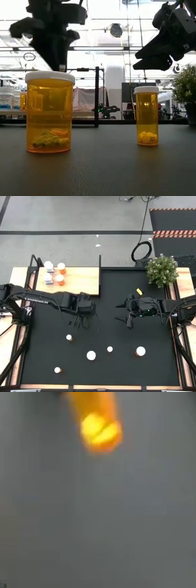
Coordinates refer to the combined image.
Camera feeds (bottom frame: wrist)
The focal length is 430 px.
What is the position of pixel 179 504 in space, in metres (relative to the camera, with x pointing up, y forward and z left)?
(-0.012, 0.347, -0.064)

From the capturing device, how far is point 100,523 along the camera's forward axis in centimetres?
33.6

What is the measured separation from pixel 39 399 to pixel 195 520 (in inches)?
9.65

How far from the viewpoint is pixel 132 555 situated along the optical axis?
0.31 m

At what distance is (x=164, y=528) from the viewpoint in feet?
1.08

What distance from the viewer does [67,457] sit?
0.40 metres

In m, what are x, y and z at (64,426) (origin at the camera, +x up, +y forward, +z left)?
(0.064, 0.444, 0.034)

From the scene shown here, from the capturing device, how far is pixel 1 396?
501 mm

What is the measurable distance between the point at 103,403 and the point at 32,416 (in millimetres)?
230

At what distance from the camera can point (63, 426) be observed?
0.44 meters

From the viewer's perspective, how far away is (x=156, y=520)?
335 millimetres

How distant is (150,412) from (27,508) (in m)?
0.18

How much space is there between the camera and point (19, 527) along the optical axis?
337 millimetres

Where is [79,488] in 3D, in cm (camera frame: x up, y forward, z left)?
(0.1, 37.0, 1.6)

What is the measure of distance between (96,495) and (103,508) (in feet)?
0.06

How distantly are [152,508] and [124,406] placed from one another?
0.16 meters

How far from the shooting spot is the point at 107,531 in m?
0.33
